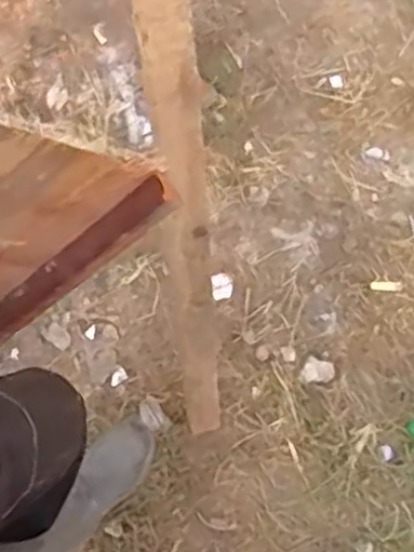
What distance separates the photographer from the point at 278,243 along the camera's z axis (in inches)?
53.63

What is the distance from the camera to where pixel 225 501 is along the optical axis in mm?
1249

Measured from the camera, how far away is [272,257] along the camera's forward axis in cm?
136.1

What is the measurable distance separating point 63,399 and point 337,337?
2.184ft

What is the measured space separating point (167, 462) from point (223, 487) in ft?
0.331

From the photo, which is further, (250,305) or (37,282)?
(250,305)

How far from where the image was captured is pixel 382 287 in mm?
1345

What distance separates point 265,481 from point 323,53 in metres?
0.801

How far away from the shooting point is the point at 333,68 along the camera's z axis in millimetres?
1444

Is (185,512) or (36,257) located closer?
(36,257)

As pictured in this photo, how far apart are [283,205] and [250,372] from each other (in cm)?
30.9

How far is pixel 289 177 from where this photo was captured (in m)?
1.392

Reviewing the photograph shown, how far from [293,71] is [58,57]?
455 mm

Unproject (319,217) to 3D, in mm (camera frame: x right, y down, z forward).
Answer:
(200, -106, 1375)

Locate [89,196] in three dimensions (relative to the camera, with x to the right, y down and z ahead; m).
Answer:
(-0.091, -0.062, 0.572)

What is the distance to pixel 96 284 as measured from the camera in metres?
1.331

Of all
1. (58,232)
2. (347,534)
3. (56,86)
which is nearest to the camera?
(58,232)

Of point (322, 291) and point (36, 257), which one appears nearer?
point (36, 257)

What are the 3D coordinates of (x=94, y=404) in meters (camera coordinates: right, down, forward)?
(-0.196, 0.222, 1.294)

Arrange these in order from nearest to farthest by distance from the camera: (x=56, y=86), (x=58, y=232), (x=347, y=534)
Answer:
(x=58, y=232), (x=347, y=534), (x=56, y=86)

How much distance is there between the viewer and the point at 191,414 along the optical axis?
4.171 ft

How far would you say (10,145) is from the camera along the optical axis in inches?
19.27

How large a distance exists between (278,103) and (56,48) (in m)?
0.446
